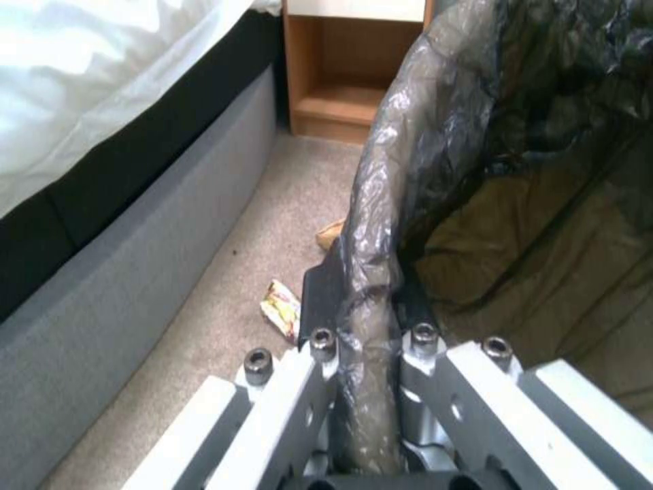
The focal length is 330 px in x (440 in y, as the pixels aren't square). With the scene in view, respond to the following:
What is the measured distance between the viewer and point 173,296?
1.897 feet

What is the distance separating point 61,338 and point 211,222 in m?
0.30

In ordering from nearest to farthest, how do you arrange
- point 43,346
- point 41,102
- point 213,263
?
point 41,102, point 43,346, point 213,263

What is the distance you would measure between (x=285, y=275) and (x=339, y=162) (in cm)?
35.1

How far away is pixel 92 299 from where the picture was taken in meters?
0.43

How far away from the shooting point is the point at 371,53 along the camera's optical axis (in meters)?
1.16

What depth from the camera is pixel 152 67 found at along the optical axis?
0.42 m

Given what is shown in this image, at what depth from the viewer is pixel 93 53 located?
1.101ft

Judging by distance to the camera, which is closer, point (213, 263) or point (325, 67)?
point (213, 263)

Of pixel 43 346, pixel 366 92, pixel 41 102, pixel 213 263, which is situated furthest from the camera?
pixel 366 92

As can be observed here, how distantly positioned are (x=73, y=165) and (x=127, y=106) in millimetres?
81

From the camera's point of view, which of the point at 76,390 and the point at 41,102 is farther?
the point at 76,390

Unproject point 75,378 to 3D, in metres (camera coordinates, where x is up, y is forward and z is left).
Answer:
(-0.128, 0.432, 0.327)

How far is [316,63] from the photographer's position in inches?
45.38

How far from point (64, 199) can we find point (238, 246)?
34.6 cm

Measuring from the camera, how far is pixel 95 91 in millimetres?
352

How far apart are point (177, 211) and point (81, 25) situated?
25.9 centimetres

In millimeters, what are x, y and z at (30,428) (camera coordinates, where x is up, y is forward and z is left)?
(-162, 396, 353)

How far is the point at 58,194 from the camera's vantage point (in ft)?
1.22

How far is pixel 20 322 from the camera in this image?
35.7 cm

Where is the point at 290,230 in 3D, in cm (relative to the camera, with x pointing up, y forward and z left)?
(3.0, 73.2, 7.6)

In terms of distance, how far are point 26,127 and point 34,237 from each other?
0.11m

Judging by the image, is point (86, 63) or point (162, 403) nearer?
point (86, 63)
